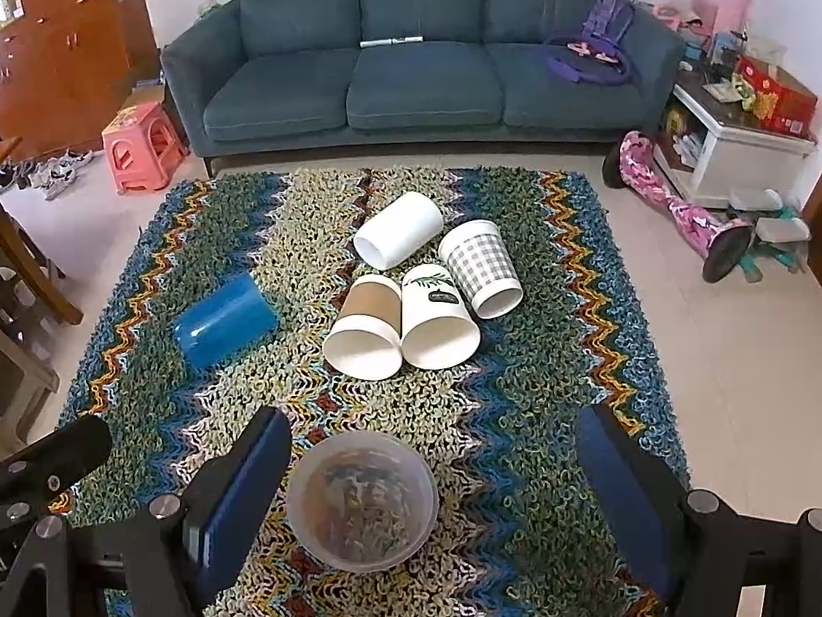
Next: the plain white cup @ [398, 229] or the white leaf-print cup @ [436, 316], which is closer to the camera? The closer one is the white leaf-print cup.
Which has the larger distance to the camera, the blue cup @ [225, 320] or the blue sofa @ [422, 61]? The blue sofa is the farther one.
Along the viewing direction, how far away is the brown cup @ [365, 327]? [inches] 14.6 in or so.
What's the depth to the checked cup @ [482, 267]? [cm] It's roughly 43.7 cm from the lens.
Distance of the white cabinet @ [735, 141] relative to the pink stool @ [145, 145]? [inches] About 92.6 in.
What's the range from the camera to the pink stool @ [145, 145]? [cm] Roughly 156.3 cm from the viewpoint.
